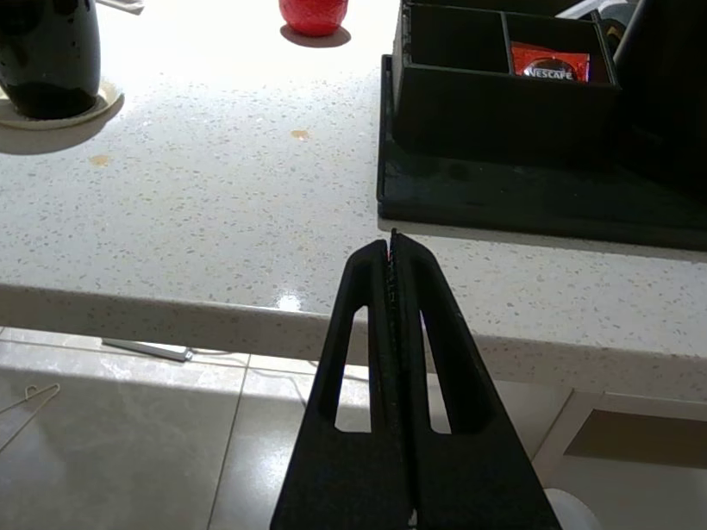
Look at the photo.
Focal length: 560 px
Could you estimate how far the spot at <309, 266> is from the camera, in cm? 33.1
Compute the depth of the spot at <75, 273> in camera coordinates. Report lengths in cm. 31.3
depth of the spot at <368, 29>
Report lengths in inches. 24.3
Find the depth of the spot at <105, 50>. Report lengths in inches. 20.9
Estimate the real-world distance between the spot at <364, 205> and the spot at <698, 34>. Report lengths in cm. 25.9
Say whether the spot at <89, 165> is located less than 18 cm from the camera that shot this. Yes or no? no
